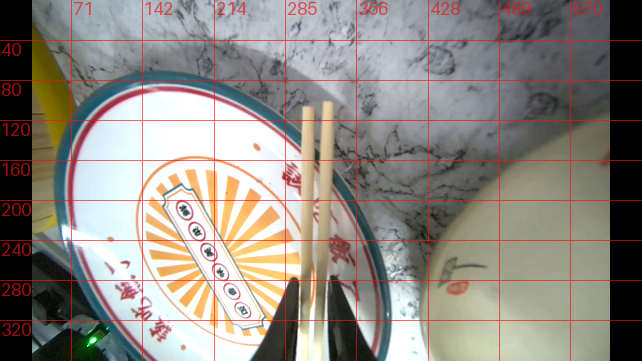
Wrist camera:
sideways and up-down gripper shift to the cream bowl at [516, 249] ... 3 inches to the right, 1 inch up.
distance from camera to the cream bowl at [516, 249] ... 3 inches.
